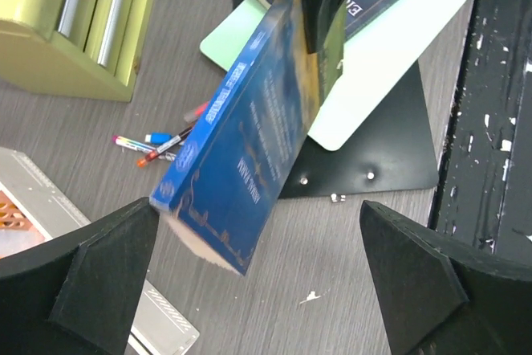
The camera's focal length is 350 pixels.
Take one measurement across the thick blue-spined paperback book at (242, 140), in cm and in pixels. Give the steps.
Physical size ≈ 14.7 cm
Opposite edges: (191, 249), (302, 15)
Size in the image = √((302 - 191)² + (249 - 15)²) = 259 px
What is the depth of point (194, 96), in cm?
43.5
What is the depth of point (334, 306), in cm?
36.8
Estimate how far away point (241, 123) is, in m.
0.173
